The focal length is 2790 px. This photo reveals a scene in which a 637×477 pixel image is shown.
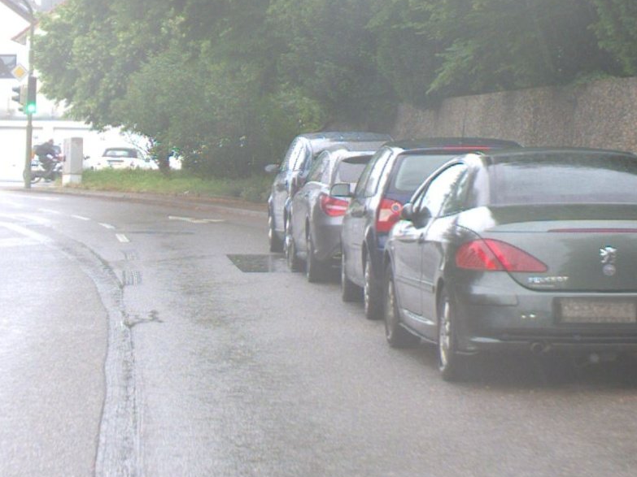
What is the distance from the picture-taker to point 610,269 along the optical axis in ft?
53.5

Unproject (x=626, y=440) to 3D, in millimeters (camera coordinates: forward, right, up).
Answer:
(14078, 1540, -1002)

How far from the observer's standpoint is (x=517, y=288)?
53.6 ft

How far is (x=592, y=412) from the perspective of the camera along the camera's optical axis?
1545cm

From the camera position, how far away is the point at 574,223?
16473mm

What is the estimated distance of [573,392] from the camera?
1649 cm

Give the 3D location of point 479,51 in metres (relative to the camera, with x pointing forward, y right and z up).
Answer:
(43.03, 2.47, 2.86)

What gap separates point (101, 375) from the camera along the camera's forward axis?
17485 mm

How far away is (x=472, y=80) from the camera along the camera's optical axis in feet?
141

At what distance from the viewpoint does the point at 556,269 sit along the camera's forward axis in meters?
16.4

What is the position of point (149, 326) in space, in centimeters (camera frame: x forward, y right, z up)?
(2148, -130, -67)

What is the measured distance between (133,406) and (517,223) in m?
2.62

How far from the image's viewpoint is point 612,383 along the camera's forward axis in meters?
17.1

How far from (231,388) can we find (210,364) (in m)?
2.03

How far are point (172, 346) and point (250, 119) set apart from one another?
5526 centimetres
